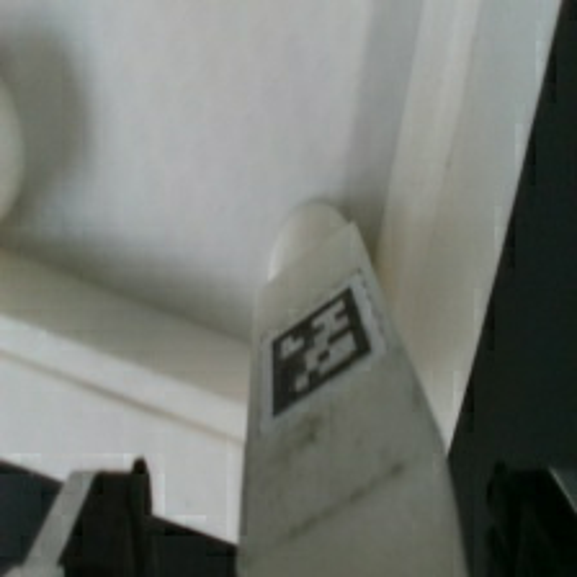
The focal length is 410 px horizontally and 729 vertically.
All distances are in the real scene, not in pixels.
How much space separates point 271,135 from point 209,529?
7.6 cm

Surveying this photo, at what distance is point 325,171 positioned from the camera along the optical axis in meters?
0.139

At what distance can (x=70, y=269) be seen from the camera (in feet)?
0.461

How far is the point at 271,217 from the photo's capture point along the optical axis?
0.141m

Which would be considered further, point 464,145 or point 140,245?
point 140,245

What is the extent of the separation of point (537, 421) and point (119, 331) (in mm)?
158

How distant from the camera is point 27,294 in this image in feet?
0.415

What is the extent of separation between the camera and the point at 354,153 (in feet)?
0.454

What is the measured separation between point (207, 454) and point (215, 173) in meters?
0.052

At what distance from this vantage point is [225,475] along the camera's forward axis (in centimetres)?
13.0

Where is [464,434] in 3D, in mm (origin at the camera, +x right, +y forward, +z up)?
(69, 163, -34)

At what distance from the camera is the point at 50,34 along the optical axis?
127 millimetres

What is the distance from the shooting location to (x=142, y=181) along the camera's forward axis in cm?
13.7

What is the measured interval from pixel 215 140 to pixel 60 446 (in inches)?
2.83

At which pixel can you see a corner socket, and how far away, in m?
[16,160], 0.131 m

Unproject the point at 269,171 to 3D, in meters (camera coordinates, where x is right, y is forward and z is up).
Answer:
(-0.008, 0.138, 0.022)

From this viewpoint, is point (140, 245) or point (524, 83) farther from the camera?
point (140, 245)

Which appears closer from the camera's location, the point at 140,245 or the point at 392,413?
the point at 392,413
